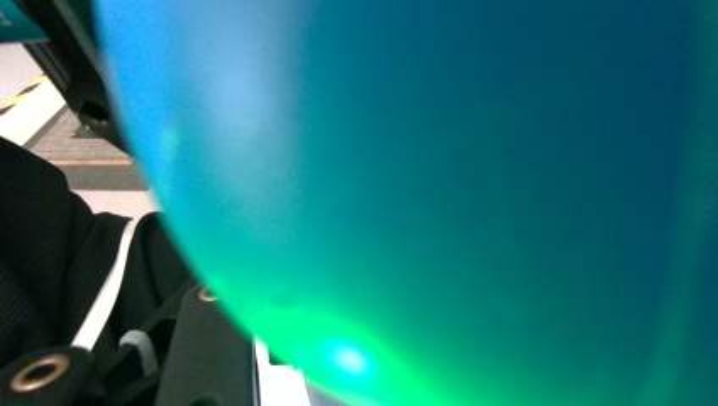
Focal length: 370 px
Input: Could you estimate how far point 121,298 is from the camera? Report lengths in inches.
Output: 12.3
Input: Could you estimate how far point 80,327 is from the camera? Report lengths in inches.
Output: 11.3
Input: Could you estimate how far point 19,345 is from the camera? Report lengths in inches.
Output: 9.3
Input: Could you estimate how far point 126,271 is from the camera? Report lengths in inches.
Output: 13.1
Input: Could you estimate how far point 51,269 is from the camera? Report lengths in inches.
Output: 10.8
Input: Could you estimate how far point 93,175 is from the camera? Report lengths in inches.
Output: 56.2
